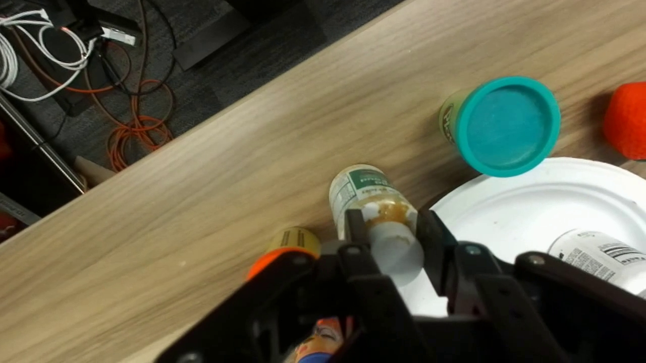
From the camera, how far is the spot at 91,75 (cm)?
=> 125.8 centimeters.
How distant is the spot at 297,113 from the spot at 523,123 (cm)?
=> 12.9 centimeters.
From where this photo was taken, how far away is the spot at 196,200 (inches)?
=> 9.9 inches.
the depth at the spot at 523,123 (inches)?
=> 7.5 inches.
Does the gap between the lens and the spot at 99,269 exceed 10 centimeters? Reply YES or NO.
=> YES.
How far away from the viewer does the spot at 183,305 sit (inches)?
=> 10.7 inches.
